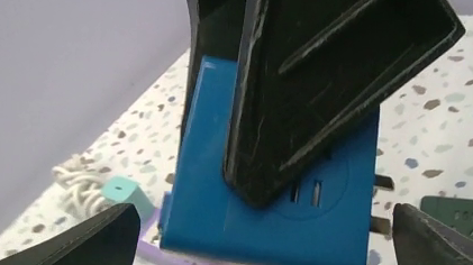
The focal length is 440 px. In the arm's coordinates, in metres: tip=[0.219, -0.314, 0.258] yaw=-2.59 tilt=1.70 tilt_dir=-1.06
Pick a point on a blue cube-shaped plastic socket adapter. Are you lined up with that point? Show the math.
Blue cube-shaped plastic socket adapter: at (311, 232)
Where the gripper would land if lowered straight down: (263, 212)
Error right in the picture: about 0.019 m
Error up in the picture: about -0.021 m
Picture right, in the arm's axes = (cos(yaw), sin(yaw)) = (cos(-2.59), sin(-2.59)) = (-0.852, -0.524)
Picture up, in the arm's axes = (-sin(yaw), cos(yaw)) = (0.524, -0.852)
Move = error right * picture right + error up * picture up = 0.019 * (-0.852, -0.524) + (-0.021) * (0.524, -0.852) = (-0.027, 0.008) m
Target = tip + move = (0.219, -0.314) + (-0.027, 0.008) = (0.192, -0.306) m
Distance to move = sqrt((-0.027)^2 + 0.008^2) = 0.028 m
Lined up (within 0.02 m)? 0.028 >= 0.02, so no
